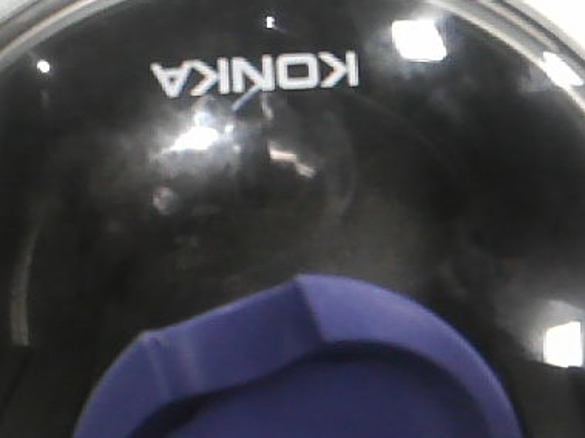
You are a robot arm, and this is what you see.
Q: Using depth, how far is the spot at column 187, row 114 from the spot at column 341, row 284?
A: 4 cm B: 6 cm
A: B
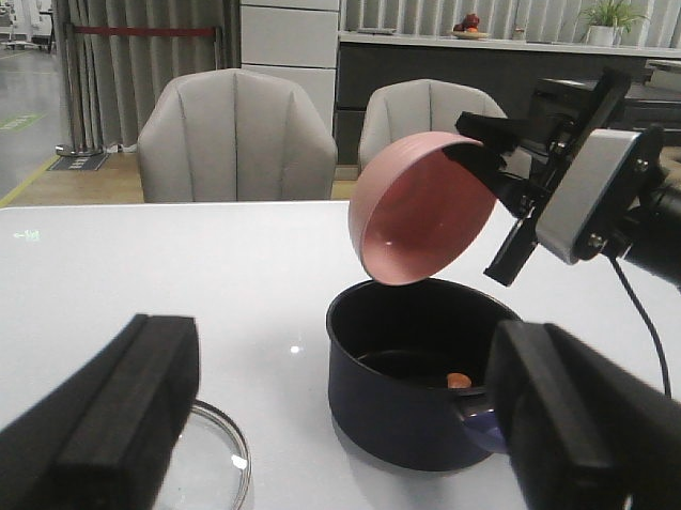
Q: Using depth, how far is the spot at column 82, row 354 from the spot at column 249, row 144?
A: 242 cm B: 151 cm C: 59 cm D: 94 cm
A: D
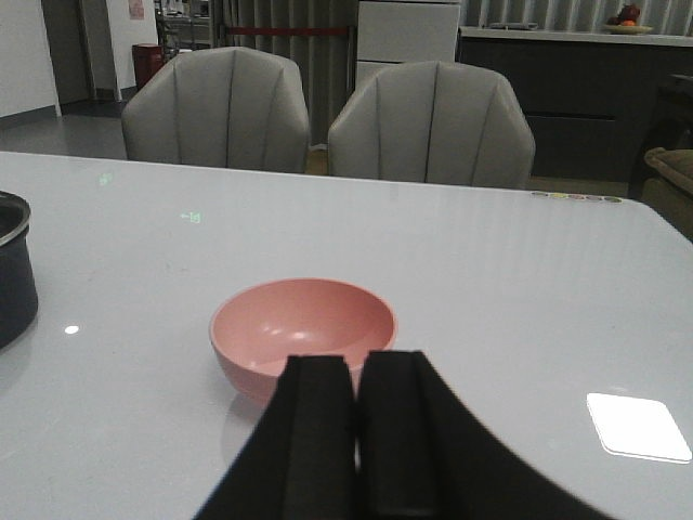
Q: Using depth, how far is the spot at column 109, row 454 from the spot at column 543, row 283?
A: 45 cm B: 23 cm C: 172 cm D: 88 cm
A: A
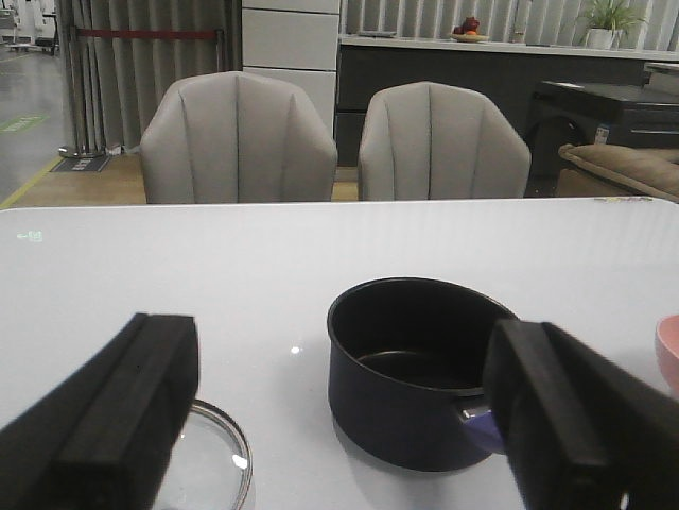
Q: Using depth, how far is the spot at column 248, row 380 from the spot at column 591, row 386?
A: 22 cm B: 31 cm C: 63 cm D: 45 cm
A: D
